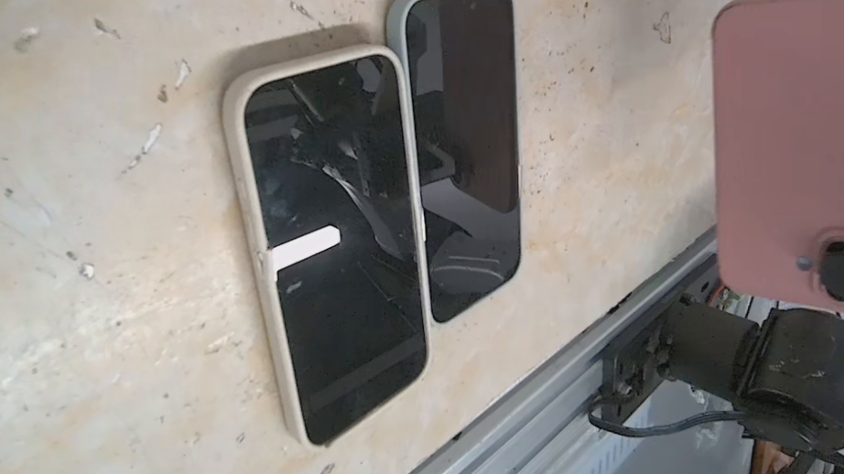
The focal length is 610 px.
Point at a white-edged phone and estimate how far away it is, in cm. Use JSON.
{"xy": [316, 117], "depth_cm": 22.4}
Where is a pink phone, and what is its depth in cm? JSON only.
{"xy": [798, 48], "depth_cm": 27.6}
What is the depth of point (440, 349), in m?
0.315
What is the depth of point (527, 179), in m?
0.343
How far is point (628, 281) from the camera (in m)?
0.455
